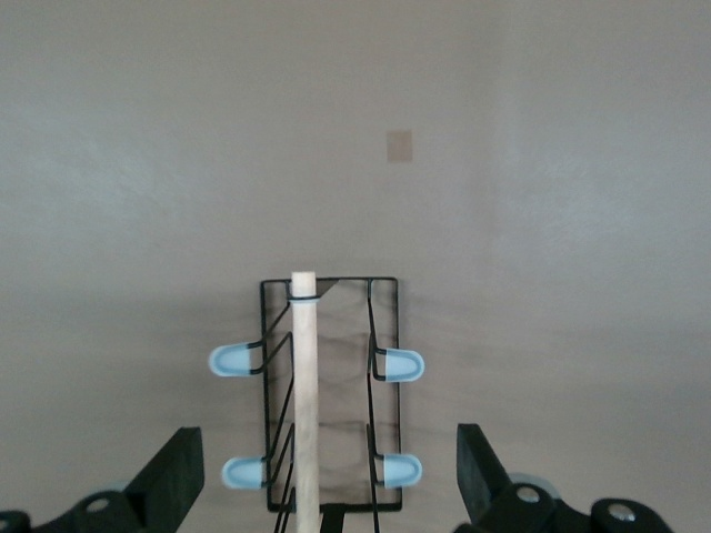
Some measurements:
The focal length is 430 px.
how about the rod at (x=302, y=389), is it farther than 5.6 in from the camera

yes

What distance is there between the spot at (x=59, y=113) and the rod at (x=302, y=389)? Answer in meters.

0.38 m

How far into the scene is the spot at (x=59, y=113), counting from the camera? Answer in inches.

16 in

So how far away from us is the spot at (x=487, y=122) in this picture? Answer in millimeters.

408 mm

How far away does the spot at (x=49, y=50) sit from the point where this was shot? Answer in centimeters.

41 cm

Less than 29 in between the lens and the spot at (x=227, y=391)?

yes

